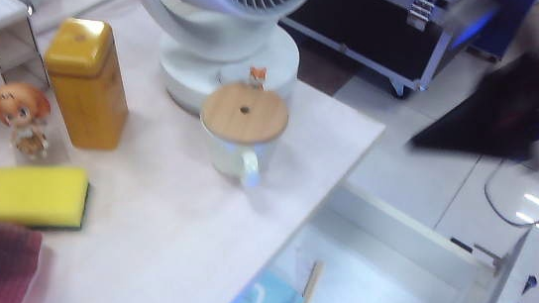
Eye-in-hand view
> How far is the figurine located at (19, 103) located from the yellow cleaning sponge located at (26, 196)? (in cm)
Estimated: 10.5 centimeters.
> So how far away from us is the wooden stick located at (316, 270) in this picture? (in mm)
I'd say 686 millimeters.
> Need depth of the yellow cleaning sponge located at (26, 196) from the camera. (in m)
0.498 meters, roughly.
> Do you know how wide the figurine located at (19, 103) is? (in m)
Probably around 0.050 meters.
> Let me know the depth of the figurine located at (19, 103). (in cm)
Close to 50.5 centimeters.
